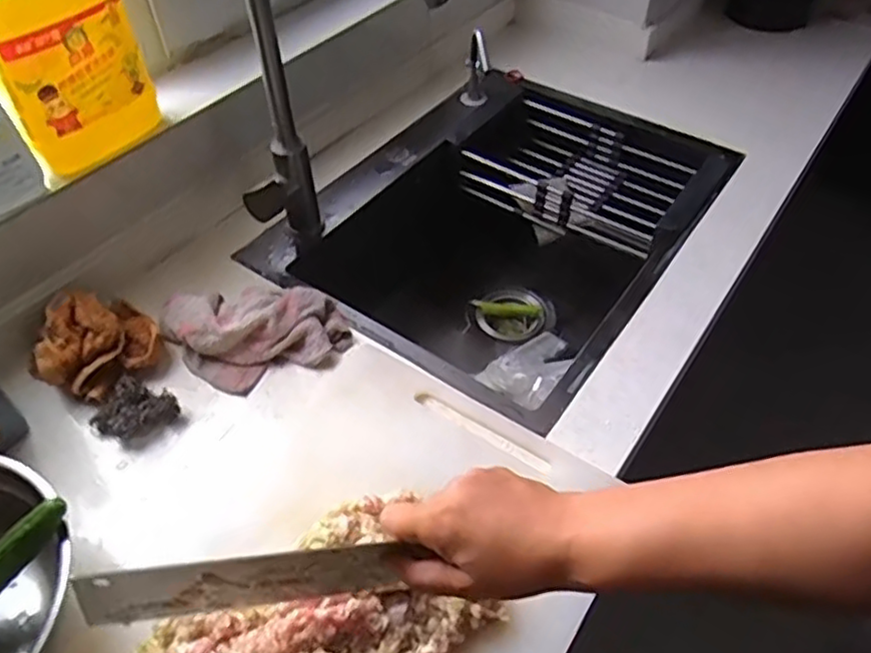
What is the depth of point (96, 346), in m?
0.660
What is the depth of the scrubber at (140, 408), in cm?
66.6
